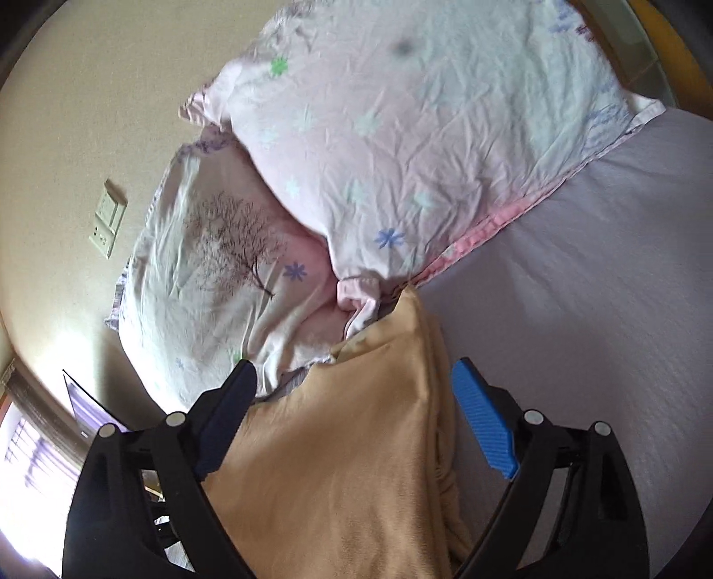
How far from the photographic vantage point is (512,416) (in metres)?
0.068

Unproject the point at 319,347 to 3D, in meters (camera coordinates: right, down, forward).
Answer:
(-0.041, 0.065, 0.318)

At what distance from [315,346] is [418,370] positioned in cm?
15.9

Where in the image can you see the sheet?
(602, 289)

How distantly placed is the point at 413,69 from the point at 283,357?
1.089ft

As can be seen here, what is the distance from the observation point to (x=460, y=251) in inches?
10.37

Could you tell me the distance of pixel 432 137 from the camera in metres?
0.186

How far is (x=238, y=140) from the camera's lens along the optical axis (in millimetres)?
284

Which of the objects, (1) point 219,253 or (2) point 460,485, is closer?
(2) point 460,485

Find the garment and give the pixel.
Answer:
[348,446]

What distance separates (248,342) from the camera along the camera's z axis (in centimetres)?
32.7

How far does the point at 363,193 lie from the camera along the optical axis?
0.227 m

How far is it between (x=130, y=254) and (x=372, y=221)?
0.569 metres

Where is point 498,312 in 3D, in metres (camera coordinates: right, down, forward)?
(0.110, 0.016, 0.187)

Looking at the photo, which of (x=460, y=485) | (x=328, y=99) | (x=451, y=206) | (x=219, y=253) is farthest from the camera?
(x=219, y=253)

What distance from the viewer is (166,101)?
29.5 cm

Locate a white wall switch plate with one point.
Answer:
[109, 218]

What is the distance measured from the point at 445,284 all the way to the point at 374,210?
100mm

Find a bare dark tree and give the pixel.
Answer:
(214, 267)

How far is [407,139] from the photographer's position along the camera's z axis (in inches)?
7.54

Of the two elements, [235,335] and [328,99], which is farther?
[235,335]
